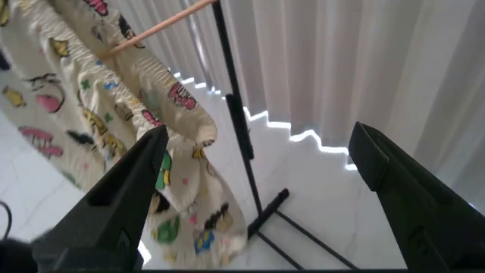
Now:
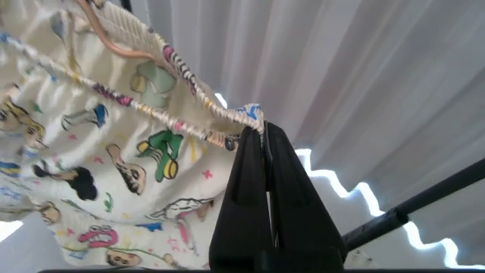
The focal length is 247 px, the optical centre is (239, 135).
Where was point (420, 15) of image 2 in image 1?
out of view
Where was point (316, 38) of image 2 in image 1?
[418, 56]
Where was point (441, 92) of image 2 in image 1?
out of view
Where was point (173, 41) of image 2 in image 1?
[265, 87]
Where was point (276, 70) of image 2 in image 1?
[374, 97]
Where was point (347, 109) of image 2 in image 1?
[478, 129]
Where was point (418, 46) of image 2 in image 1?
out of view
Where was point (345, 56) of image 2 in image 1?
[462, 68]
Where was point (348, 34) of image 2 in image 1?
[462, 43]
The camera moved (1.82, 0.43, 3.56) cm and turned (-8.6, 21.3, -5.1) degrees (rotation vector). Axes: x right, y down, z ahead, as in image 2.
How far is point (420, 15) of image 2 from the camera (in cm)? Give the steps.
Match in image 1: out of view, so can't triangulate
Depth ≈ 77.1 cm
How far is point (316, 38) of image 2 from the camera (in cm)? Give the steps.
Match in image 1: (418, 56)
Lens distortion: small
With the camera's turn undone = (418, 56) rotated by (8.6, -21.3, 5.1) degrees = (315, 41)
Disparity in y = 41 - 38 = 3 px, too small to triangulate
Depth ≈ 103.2 cm
